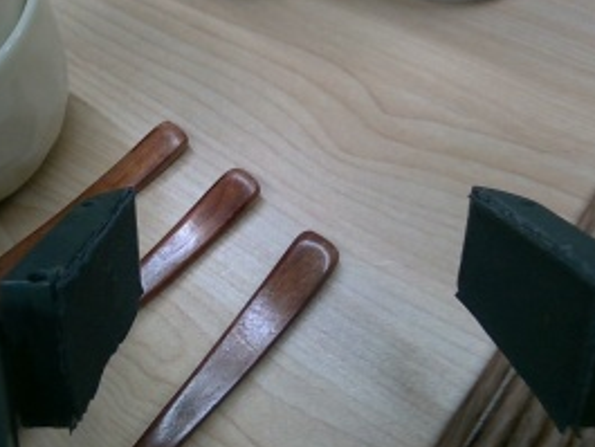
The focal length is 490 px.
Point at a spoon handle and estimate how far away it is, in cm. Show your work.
Pixel: (301, 270)
Opposite edges: (219, 340), (252, 367)
Span in the image = √((252 − 219)² + (367 − 340)²) = 43 px
Actual span ≈ 1.3 cm
Depth = focal length × actual span ÷ span in the image = 490 × 1.3 ÷ 43 = 14.8 cm
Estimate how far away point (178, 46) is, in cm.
23.2
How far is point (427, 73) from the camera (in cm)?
20.1
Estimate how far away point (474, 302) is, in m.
0.095
